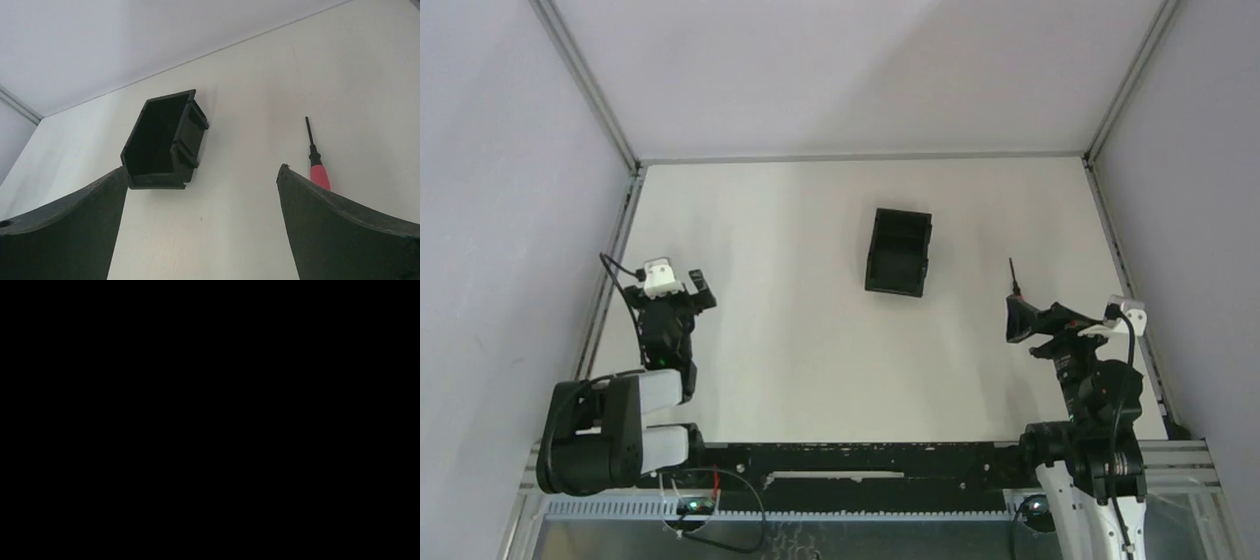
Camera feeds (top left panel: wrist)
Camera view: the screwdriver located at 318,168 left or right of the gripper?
right
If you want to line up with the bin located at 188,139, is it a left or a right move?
left
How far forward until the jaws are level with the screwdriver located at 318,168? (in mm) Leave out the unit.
106
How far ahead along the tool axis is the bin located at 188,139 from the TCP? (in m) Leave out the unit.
0.205
